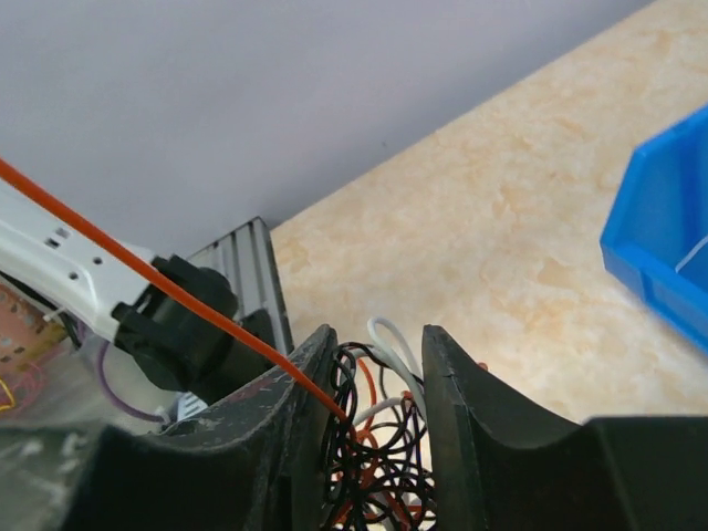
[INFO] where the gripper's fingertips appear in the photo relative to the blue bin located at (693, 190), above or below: Below.
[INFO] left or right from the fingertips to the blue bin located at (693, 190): Right.
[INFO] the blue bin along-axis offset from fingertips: 167 millimeters.
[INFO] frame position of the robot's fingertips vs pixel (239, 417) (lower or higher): Higher.
